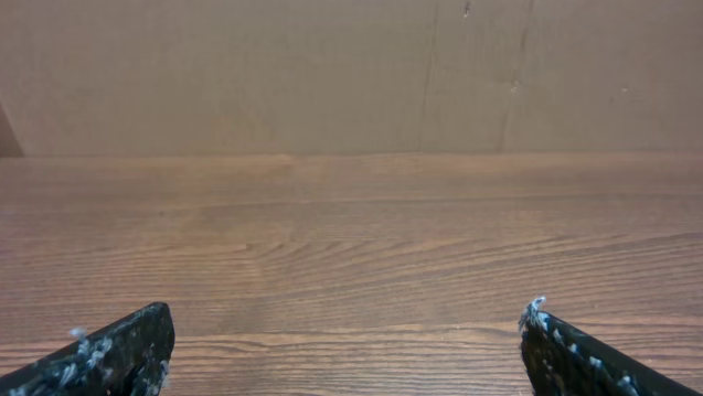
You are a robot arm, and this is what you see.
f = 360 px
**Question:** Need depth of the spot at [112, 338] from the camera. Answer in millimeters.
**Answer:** Around 72 millimeters

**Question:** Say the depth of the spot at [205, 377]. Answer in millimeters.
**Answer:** Around 263 millimeters

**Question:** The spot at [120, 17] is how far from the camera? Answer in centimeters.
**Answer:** Around 51.2 centimeters

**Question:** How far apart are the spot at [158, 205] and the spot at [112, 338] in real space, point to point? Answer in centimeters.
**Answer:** Around 45.1 centimeters

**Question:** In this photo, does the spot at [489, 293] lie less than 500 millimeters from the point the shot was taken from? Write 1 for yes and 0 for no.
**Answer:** 1

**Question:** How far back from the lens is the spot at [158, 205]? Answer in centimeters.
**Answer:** Around 47.3 centimeters

